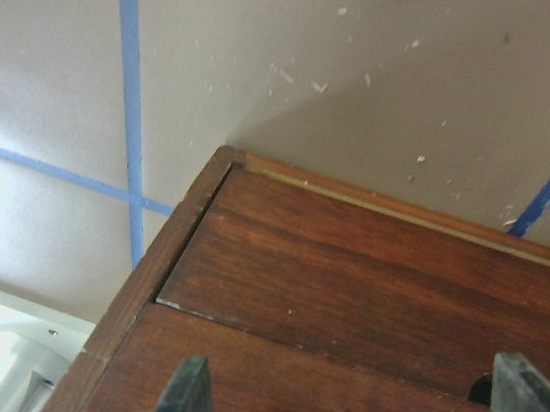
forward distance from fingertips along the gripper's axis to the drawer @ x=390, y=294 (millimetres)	73
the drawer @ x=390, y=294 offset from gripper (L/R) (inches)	1 to the right
